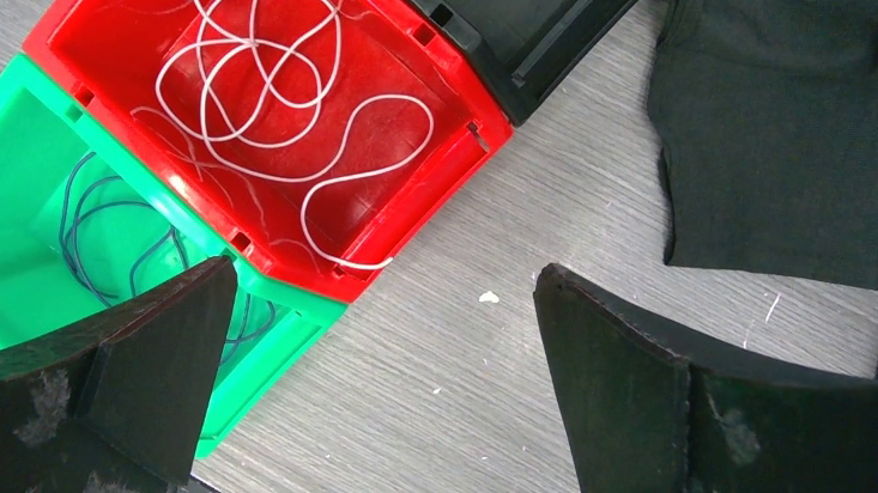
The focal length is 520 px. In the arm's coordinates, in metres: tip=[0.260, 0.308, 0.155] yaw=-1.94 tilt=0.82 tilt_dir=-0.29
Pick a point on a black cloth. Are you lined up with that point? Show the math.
Black cloth: at (777, 85)
Where the gripper would land if it went straight down: (402, 236)
Gap right in the picture ≈ 0.186 m
Gap up in the picture ≈ 0.075 m
Picture right, in the arm's axes = (cos(yaw), sin(yaw)) = (cos(-1.94), sin(-1.94)) = (-0.361, -0.933)
Picture up, in the arm's axes = (-sin(yaw), cos(yaw)) = (0.933, -0.361)
Move = gap right × picture right + gap up × picture up = 0.186 × (-0.361, -0.933) + 0.075 × (0.933, -0.361) = (0.003, -0.201) m
Goal = tip + move = (0.260, 0.308) + (0.003, -0.201) = (0.263, 0.107) m
Distance to move = √(0.003² + (-0.201)²) = 0.201 m
Lined up (within 0.02 m)? 0.201 ≥ 0.02, so no
